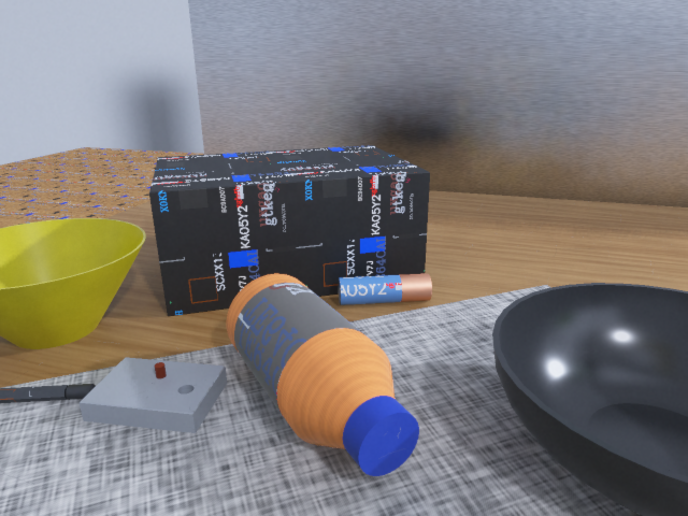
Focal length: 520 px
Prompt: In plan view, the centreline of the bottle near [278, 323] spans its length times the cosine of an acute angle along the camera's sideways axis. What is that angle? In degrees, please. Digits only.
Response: 61

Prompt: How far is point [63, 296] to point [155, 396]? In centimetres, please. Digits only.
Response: 9.1

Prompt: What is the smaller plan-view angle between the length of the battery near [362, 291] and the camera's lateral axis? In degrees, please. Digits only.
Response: 6

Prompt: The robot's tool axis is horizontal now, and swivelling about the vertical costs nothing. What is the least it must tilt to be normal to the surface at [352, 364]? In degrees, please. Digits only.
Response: 60

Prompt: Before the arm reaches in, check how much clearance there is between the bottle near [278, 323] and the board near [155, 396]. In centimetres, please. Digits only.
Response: 1.0

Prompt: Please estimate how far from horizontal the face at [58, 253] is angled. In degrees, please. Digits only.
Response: 56

